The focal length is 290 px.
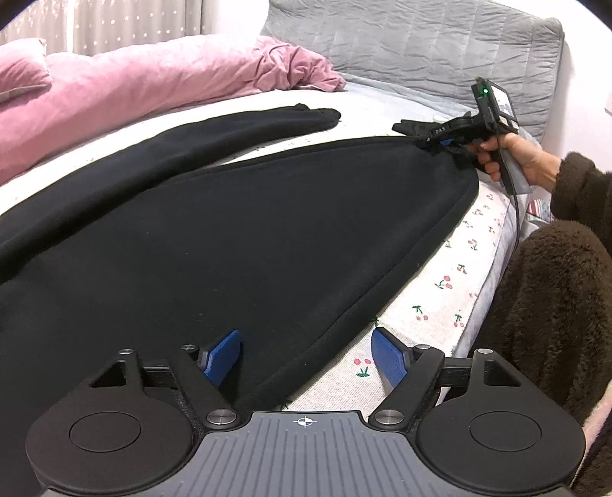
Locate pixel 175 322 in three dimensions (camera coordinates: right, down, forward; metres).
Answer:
(-0.073, 0.032, 0.145)

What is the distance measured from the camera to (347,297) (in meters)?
0.173

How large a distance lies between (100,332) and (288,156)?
0.883 feet

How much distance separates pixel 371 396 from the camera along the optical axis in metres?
0.132

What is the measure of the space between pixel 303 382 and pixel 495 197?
1.232 feet

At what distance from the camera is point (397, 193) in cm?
28.2

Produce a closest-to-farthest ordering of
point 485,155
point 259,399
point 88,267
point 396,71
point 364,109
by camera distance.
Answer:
point 259,399, point 88,267, point 485,155, point 364,109, point 396,71

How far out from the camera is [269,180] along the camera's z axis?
27.5cm

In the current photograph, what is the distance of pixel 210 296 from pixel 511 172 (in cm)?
42.8

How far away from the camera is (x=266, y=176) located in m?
0.280

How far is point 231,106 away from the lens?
0.624m

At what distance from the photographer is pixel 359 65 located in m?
1.110

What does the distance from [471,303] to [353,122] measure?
50.7 centimetres

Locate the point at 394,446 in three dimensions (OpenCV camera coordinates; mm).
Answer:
(18, 38, 49)

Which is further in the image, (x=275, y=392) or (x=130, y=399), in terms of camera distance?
(x=275, y=392)

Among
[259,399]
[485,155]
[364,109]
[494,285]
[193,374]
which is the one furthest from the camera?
[364,109]

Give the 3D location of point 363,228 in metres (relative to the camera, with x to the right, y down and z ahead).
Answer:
(0.047, -0.030, 0.232)

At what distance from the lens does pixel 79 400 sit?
0.174 feet

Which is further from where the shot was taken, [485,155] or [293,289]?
[485,155]

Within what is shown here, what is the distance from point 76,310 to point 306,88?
1.028 meters

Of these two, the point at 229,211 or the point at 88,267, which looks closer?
the point at 88,267

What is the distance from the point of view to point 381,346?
0.130 m

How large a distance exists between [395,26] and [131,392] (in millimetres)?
1479
